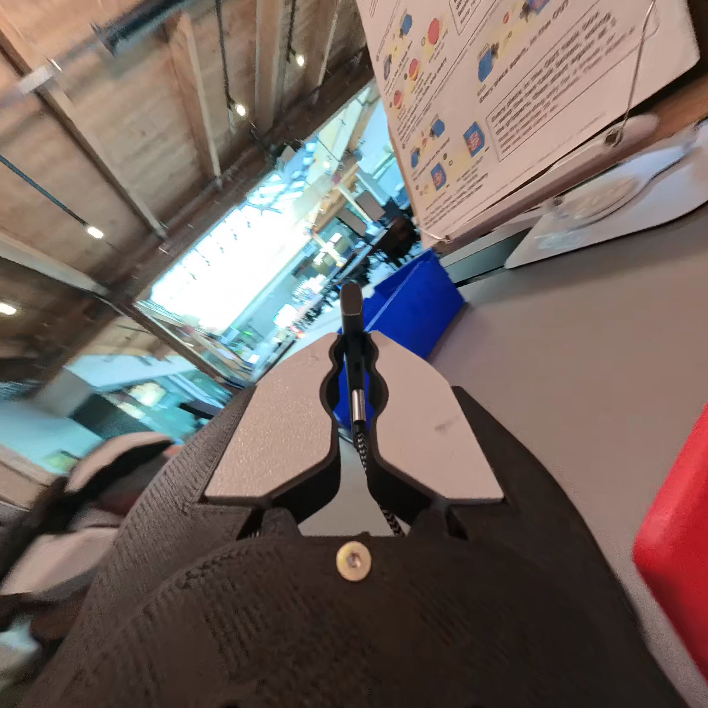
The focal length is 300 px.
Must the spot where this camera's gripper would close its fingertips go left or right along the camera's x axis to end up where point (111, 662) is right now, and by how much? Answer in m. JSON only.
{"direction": "left", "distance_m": 0.033}

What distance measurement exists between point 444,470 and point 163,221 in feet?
20.051

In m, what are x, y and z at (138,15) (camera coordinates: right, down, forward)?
(-1.511, -2.372, 2.083)

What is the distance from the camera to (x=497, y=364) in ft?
1.013

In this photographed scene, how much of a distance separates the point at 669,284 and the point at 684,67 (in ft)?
0.439

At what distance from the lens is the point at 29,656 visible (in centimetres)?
18.5

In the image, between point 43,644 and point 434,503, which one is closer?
point 434,503

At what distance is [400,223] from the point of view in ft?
12.122

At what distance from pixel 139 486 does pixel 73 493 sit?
3.4cm

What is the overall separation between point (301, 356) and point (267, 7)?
5093 millimetres

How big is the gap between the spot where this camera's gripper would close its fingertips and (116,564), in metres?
0.111

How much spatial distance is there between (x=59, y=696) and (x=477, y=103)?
17.26 inches

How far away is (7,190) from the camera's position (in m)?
2.681

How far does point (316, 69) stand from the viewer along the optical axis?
4.895 m

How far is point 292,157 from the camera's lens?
16.266 feet

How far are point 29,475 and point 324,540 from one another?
3.588 feet

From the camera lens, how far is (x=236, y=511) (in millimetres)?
61

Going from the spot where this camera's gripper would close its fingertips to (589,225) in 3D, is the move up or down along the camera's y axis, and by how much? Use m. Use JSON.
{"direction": "up", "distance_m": 0.144}

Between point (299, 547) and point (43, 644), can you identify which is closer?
point (299, 547)

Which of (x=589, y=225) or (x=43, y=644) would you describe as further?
(x=589, y=225)

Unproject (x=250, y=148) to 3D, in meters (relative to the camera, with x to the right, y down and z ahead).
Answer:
(-1.712, -3.420, 4.933)

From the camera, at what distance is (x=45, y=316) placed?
4146 millimetres

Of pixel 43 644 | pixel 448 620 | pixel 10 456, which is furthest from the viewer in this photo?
pixel 10 456

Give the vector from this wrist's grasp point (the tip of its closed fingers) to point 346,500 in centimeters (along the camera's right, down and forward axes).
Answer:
(-0.9, 17.9, 20.2)

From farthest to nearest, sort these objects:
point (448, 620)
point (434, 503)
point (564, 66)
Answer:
point (564, 66), point (434, 503), point (448, 620)

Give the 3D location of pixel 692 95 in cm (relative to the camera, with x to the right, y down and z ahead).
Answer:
(21.6, -16.5, 18.9)

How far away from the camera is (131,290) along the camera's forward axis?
468.7cm
